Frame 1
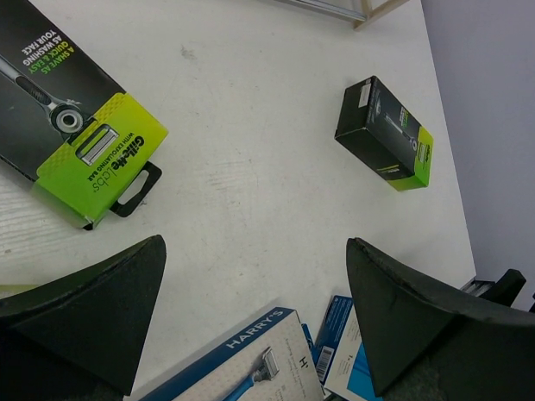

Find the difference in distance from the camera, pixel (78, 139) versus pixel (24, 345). 179 mm
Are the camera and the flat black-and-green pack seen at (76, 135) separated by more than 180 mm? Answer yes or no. yes
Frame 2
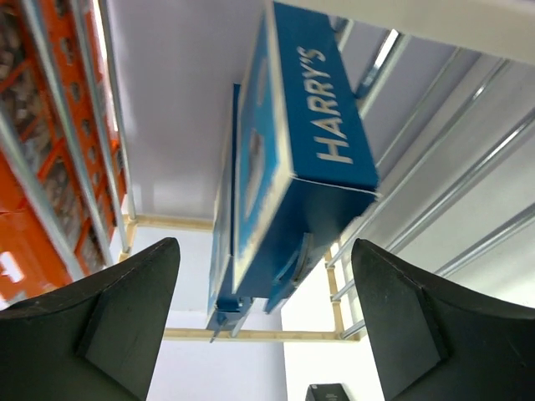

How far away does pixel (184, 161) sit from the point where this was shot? 437 mm
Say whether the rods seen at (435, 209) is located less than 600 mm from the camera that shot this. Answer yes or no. yes
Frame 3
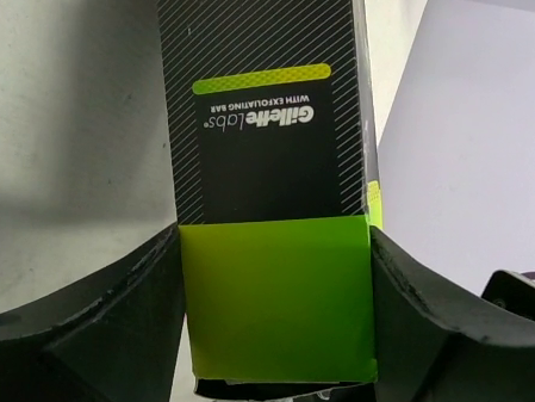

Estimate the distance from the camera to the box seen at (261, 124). 124 mm
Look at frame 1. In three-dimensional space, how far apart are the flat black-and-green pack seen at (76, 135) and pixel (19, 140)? 34 mm
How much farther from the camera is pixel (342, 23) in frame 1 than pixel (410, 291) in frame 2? 468 mm
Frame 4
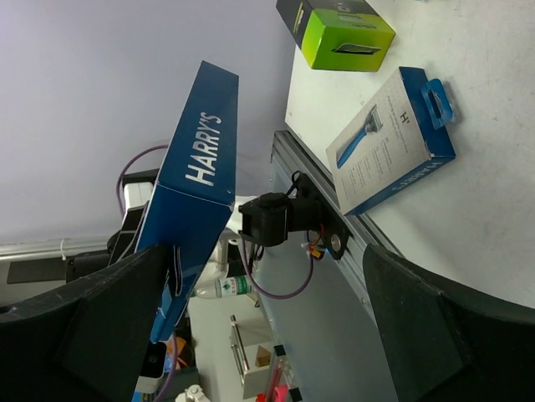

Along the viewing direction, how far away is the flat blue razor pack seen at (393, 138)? 370 mm
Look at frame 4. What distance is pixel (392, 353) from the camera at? 112 mm
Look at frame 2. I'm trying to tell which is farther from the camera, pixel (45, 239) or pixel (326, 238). pixel (45, 239)
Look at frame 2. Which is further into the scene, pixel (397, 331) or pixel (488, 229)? pixel (488, 229)
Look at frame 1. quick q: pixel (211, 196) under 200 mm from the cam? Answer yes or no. no
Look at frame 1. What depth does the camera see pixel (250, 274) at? 382 mm
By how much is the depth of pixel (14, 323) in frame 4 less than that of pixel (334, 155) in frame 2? 59 mm
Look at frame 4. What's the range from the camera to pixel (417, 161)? 338 mm
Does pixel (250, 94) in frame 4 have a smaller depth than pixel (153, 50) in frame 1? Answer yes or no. no
